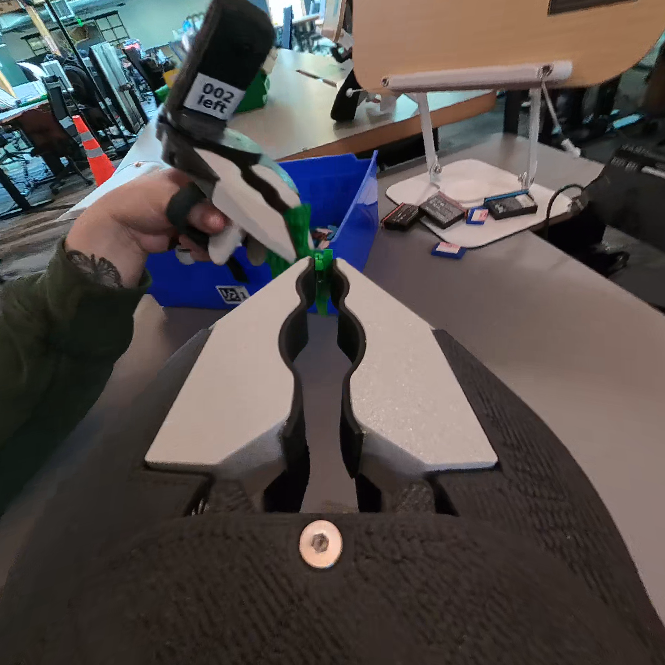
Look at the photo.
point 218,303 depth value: 43.8 centimetres
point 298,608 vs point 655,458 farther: point 655,458
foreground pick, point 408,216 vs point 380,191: point 408,216
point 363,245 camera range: 42.2 centimetres
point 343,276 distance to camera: 11.8 centimetres
